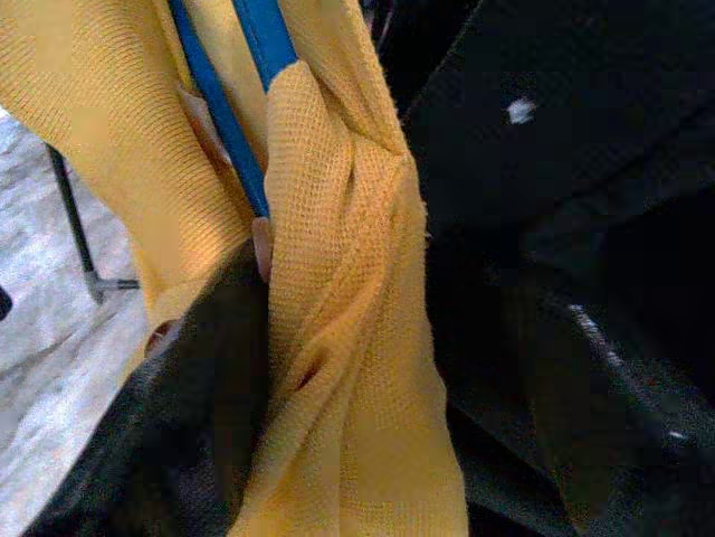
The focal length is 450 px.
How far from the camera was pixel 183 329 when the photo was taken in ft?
0.20

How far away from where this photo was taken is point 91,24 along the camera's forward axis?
9.2cm

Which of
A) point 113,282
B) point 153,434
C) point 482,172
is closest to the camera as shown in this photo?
point 153,434

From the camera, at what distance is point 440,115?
0.256 feet

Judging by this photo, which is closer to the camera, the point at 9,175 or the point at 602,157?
the point at 602,157

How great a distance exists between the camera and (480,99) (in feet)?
0.24

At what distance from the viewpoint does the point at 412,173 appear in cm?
7.4

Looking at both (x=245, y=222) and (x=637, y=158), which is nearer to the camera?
(x=637, y=158)

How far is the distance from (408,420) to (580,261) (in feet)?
0.16

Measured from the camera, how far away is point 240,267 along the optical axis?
0.08m

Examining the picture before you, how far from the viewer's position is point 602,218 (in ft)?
0.27

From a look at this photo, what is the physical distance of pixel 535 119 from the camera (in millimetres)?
72

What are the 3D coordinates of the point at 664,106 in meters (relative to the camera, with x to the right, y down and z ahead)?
(0.047, -0.024, 0.069)

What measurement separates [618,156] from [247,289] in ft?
0.21

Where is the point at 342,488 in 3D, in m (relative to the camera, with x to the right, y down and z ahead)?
(-0.003, 0.039, 0.079)

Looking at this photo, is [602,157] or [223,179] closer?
[602,157]

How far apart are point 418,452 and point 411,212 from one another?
44 mm

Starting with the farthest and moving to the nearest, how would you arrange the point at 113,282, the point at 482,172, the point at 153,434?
the point at 113,282 > the point at 482,172 > the point at 153,434

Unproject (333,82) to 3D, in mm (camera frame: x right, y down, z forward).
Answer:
(-4, -30, 75)

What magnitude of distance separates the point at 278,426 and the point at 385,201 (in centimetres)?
4.0

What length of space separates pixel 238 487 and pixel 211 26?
0.09 m

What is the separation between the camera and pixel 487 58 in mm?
74

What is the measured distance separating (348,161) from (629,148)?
4.4 centimetres
